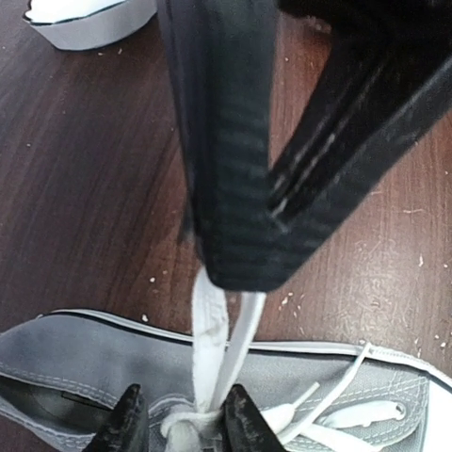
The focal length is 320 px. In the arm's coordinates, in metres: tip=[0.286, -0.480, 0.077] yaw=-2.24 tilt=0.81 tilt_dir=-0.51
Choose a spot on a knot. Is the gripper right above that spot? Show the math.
Knot: at (185, 426)
Where the gripper would land: (184, 400)
Gap right in the picture ≈ 0.002 m
Gap up in the picture ≈ -0.006 m
Picture right, in the arm's axes = (cos(yaw), sin(yaw)) = (cos(-2.24), sin(-2.24)) = (-0.620, -0.784)
Picture up, in the arm's axes = (-sin(yaw), cos(yaw)) = (0.784, -0.620)
Move = gap right * picture right + gap up * picture up = 0.002 * (-0.620, -0.784) + (-0.006) * (0.784, -0.620) = (-0.006, 0.002) m
Goal = tip + move = (0.286, -0.480) + (-0.006, 0.002) = (0.280, -0.478) m
Length of the move = sqrt((-0.006)^2 + 0.002^2) = 0.006 m
Lined up (within 0.02 m)? 0.006 < 0.02, so yes
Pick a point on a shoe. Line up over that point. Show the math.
Shoe: at (77, 24)
Where the gripper would land: (184, 400)
Gap right in the picture ≈ -0.093 m
Gap up in the picture ≈ 0.256 m
Picture right, in the arm's axes = (cos(yaw), sin(yaw)) = (cos(-2.24), sin(-2.24)) = (-0.620, -0.784)
Picture up, in the arm's axes = (-sin(yaw), cos(yaw)) = (0.784, -0.620)
Move = gap right * picture right + gap up * picture up = -0.093 * (-0.620, -0.784) + 0.256 * (0.784, -0.620) = (0.258, -0.086) m
Goal = tip + move = (0.286, -0.480) + (0.258, -0.086) = (0.544, -0.566) m
Length of the move = sqrt(0.258^2 + (-0.086)^2) = 0.272 m
Already lined up (within 0.02 m)? 0.272 >= 0.02, so no
